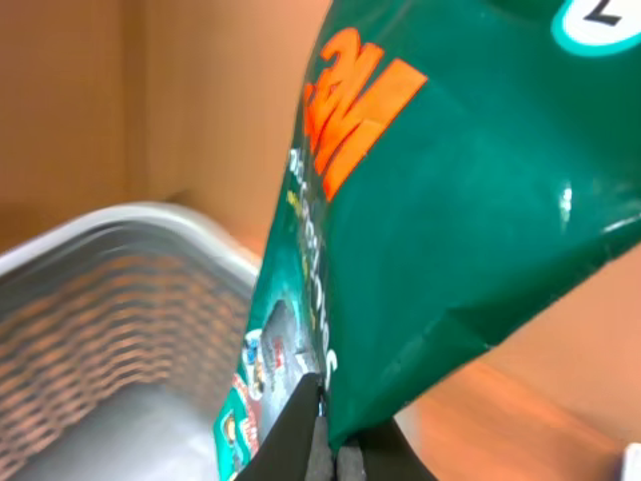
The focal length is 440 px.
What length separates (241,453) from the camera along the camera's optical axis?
0.547ft

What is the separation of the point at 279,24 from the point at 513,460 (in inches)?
26.56

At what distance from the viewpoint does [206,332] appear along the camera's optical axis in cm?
41.5

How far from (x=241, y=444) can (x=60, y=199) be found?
529 millimetres

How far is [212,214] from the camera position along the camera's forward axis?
2.623 ft

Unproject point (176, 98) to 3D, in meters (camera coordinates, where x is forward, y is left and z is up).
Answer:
(0.659, 0.215, 0.214)

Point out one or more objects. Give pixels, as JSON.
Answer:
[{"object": "green packet", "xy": [484, 201]}, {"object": "grey mesh basket", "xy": [84, 289]}]

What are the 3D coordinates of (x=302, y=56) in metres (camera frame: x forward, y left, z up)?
(0.546, 0.022, 0.231)

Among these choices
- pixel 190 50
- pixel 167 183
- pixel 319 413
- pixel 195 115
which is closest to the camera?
pixel 319 413

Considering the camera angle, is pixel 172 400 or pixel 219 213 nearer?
pixel 172 400

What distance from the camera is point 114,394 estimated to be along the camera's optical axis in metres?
0.495

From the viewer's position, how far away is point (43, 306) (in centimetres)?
35.9

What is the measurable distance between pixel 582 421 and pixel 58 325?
75.5cm

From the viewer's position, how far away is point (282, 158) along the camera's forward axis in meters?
0.653

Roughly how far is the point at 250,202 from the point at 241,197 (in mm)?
19

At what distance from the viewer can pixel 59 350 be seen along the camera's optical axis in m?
0.406

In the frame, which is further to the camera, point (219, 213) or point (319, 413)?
point (219, 213)

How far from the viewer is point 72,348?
16.51 inches
